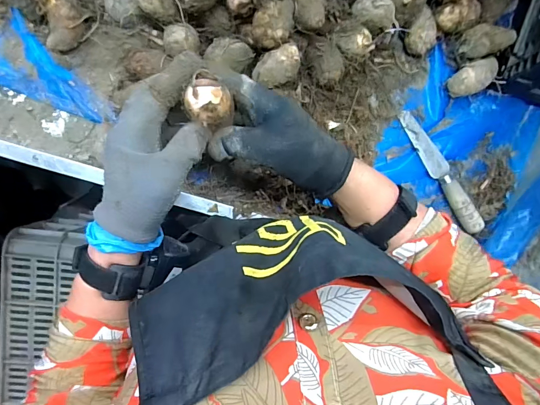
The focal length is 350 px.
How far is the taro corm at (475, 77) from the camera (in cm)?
47.5
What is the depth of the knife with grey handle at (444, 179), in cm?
49.2
